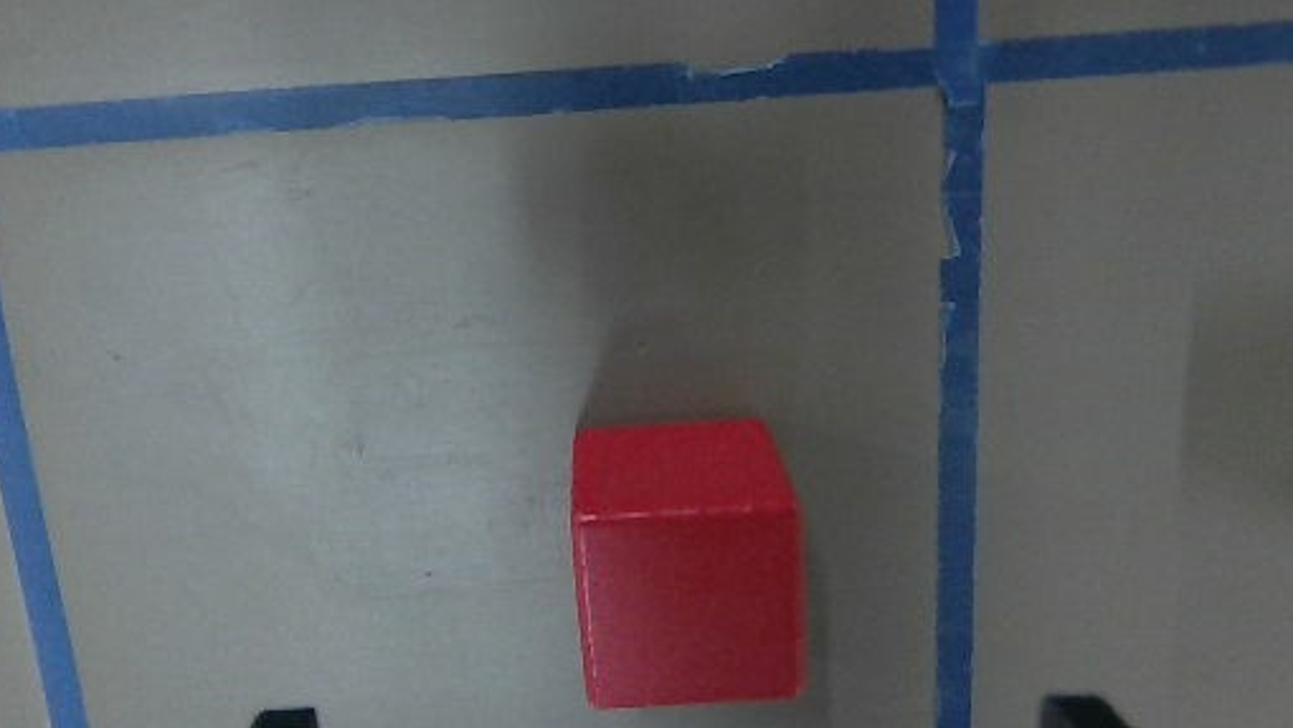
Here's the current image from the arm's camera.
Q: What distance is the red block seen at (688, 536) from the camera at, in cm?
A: In camera coordinates, the red block seen at (688, 536) has a depth of 24.9 centimetres.
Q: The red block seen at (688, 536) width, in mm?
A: The span of the red block seen at (688, 536) from edge to edge is 47 millimetres.
